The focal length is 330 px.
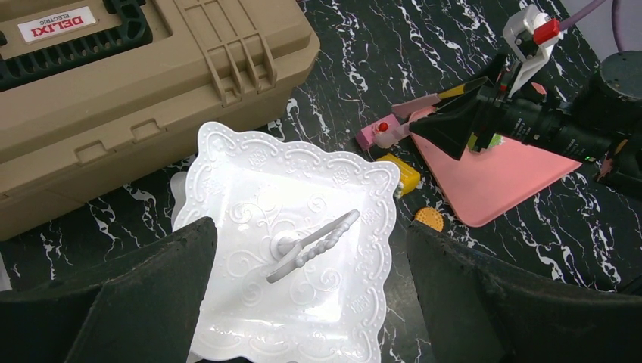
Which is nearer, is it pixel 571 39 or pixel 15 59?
pixel 15 59

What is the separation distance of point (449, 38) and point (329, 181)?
0.546 m

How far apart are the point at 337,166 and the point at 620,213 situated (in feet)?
2.220

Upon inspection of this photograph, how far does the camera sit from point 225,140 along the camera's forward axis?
0.223 meters

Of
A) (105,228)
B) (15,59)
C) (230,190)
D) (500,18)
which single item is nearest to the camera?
(230,190)

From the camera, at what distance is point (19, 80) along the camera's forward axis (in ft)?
0.850

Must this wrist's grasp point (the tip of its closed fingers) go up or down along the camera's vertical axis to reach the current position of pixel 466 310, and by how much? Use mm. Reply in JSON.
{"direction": "down", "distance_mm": 17}

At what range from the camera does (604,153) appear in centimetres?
34.1

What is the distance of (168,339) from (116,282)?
36 millimetres

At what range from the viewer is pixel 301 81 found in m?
0.365

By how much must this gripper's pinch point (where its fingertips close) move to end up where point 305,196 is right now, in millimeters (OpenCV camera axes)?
(-4, -10, 81)

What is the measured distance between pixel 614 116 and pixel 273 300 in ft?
1.150

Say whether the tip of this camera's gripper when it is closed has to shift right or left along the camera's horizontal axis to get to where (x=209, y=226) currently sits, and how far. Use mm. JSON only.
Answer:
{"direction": "left", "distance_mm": 43}

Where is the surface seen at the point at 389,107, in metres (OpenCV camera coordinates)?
(0.129, -0.133, 0.566)

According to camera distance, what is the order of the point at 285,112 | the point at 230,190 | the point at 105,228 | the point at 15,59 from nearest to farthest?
the point at 230,190
the point at 15,59
the point at 105,228
the point at 285,112

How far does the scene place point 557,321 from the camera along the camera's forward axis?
0.186ft

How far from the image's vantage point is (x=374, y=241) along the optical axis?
0.737 ft

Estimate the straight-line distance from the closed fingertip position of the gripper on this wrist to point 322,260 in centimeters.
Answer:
8.4

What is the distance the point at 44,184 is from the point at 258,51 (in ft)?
0.743

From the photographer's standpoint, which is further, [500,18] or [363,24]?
[500,18]

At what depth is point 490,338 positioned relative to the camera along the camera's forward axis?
0.258 feet

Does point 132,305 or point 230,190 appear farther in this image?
point 230,190

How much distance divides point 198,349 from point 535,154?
640 mm

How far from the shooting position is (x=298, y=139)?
0.522 metres

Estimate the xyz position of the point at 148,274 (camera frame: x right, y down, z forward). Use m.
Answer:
(-0.045, 0.024, 0.089)

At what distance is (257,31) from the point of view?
305 millimetres

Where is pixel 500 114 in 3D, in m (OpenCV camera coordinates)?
(0.204, -0.077, 0.357)
